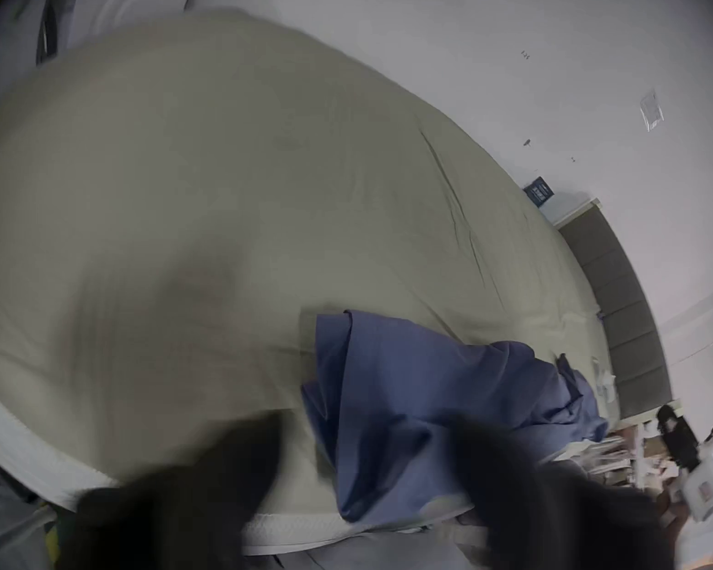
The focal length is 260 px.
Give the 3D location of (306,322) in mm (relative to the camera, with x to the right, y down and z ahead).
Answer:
(-33, 24, 167)

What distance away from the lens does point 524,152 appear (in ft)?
3.253

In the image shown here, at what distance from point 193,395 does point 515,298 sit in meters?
0.446

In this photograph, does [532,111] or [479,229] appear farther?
[532,111]

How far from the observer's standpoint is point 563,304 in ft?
1.949

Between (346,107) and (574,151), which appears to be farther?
(574,151)

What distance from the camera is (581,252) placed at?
1034 millimetres

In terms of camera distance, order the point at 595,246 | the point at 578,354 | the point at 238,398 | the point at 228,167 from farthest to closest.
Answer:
the point at 595,246 → the point at 578,354 → the point at 228,167 → the point at 238,398

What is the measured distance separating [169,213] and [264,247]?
0.072 metres

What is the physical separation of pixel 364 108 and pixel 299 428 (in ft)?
1.372

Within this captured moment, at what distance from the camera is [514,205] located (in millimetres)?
643

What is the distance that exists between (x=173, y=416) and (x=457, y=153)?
2.086 ft

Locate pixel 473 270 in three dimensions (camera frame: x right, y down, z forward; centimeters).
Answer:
(15.5, -2.0, 32.2)

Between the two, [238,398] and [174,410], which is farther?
[238,398]

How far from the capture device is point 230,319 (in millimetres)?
140

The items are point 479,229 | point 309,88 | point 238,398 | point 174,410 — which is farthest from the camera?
point 479,229

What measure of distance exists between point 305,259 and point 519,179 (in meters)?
1.409

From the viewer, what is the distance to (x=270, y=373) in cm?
14.1

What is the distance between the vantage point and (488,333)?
289mm

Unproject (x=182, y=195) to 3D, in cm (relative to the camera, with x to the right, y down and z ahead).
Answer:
(-12.1, -6.3, 14.9)

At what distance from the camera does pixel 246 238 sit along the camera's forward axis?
166mm

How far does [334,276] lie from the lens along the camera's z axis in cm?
19.4
